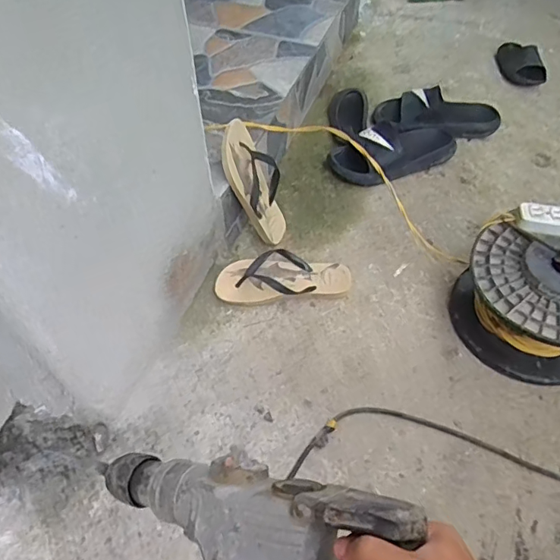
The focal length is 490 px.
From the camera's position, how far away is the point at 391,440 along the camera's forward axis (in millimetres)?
687

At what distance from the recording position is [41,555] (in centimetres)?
59.5

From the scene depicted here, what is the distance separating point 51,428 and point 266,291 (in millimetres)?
375

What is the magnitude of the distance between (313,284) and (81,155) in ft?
1.51

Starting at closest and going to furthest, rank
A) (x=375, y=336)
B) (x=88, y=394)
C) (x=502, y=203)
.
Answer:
(x=88, y=394), (x=375, y=336), (x=502, y=203)

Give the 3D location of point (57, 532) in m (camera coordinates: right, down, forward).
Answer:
(-0.277, 0.314, 0.612)

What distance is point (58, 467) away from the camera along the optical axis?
63.6 centimetres

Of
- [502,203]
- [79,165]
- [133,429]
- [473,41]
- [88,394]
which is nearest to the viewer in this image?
[79,165]

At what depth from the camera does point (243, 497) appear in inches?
16.66

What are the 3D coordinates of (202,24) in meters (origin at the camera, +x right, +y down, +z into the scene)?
(-0.174, -0.578, 1.112)

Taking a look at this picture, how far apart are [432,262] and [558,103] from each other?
55.9 cm

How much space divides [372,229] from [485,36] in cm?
75.9

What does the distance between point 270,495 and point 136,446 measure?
32.8cm

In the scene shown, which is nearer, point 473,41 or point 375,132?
point 375,132

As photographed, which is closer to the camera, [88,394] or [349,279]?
[88,394]

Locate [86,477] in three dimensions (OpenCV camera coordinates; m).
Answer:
(-0.253, 0.258, 0.641)

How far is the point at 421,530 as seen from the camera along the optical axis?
1.150 feet

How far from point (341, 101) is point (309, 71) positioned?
0.09 metres

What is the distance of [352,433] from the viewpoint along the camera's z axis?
69.3 centimetres

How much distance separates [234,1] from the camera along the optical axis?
1179 mm

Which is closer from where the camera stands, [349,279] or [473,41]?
[349,279]

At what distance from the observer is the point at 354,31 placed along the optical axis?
4.343 ft

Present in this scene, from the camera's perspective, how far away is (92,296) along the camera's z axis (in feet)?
1.81
